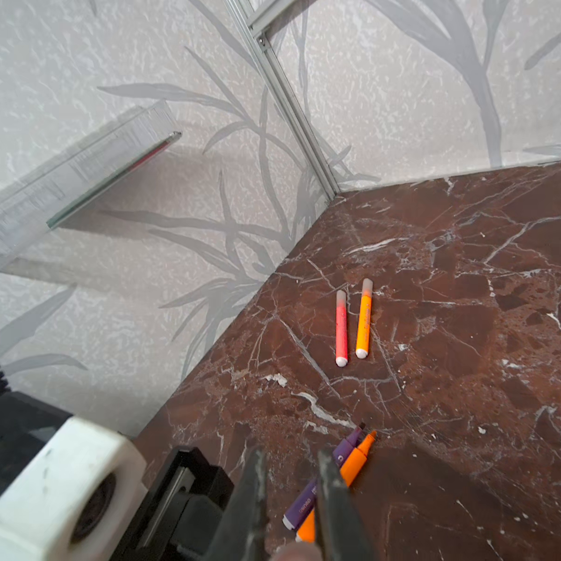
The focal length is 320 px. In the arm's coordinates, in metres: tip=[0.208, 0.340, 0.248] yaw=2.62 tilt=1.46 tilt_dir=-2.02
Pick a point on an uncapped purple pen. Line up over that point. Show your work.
Uncapped purple pen: pixel (304, 505)
Where the gripper would land: below the picture
Gap right in the picture ≈ -0.118 m
Gap up in the picture ≈ 0.095 m
Picture right, in the arm's axes = (cos(yaw), sin(yaw)) = (cos(2.62), sin(2.62)) = (-0.867, 0.498)
Picture up, in the arm's axes = (-sin(yaw), cos(yaw)) = (-0.498, -0.867)
Move = gap right × picture right + gap up × picture up = -0.118 × (-0.867, 0.498) + 0.095 × (-0.498, -0.867) = (0.055, -0.141) m
Target = tip + move = (0.208, 0.340) + (0.055, -0.141) = (0.263, 0.199) m
Length of the move = √(0.055² + (-0.141)²) = 0.151 m
Lined up before moving (within 0.02 m)? 0.151 ≥ 0.02, so no
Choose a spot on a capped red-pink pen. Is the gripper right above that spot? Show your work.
Capped red-pink pen: pixel (341, 327)
Where the gripper would land: below the picture
Gap right in the picture ≈ -0.042 m
Gap up in the picture ≈ 0.296 m
Picture right, in the arm's axes = (cos(yaw), sin(yaw)) = (cos(2.62), sin(2.62)) = (-0.867, 0.498)
Picture up, in the arm's axes = (-sin(yaw), cos(yaw)) = (-0.498, -0.867)
Move = gap right × picture right + gap up × picture up = -0.042 × (-0.867, 0.498) + 0.296 × (-0.498, -0.867) = (-0.111, -0.278) m
Target = tip + move = (0.208, 0.340) + (-0.111, -0.278) = (0.097, 0.062) m
Length of the move = √((-0.111)² + (-0.278)²) = 0.299 m
Lined up (within 0.02 m)? 0.299 ≥ 0.02, so no
